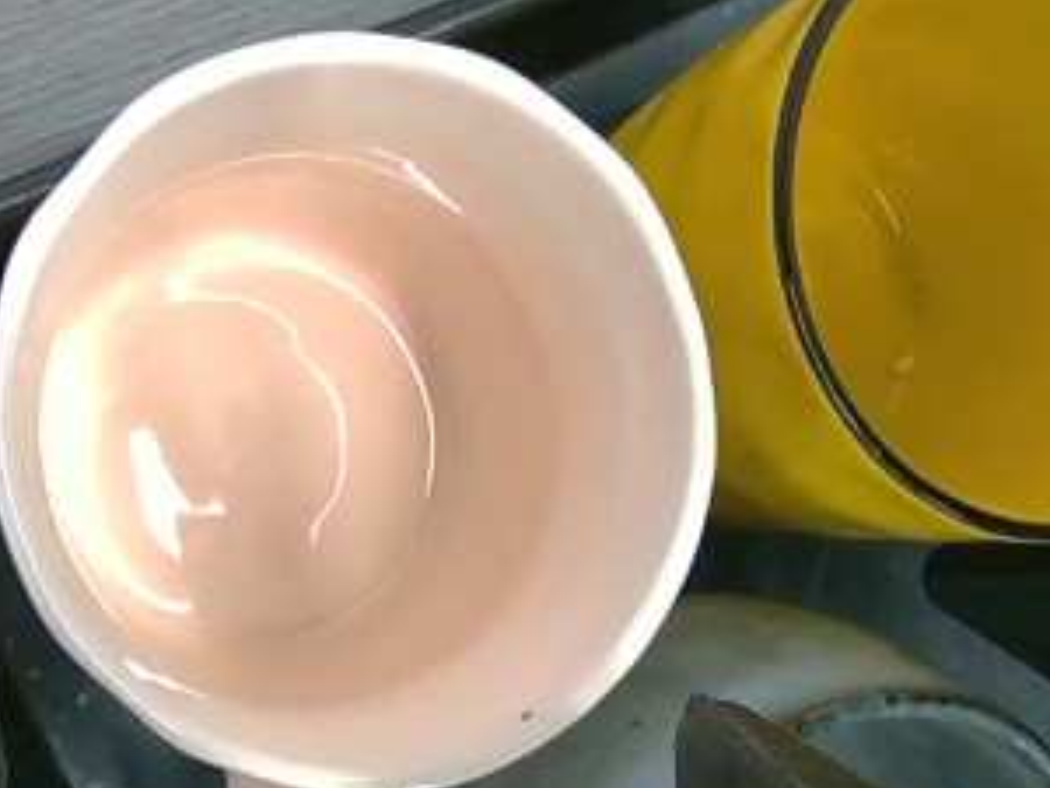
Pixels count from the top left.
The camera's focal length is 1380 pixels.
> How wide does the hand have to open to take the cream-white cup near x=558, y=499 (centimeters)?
About 8.3 cm
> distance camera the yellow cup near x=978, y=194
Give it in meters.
About 0.241 m
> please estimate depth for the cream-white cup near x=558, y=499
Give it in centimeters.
About 18.8 cm
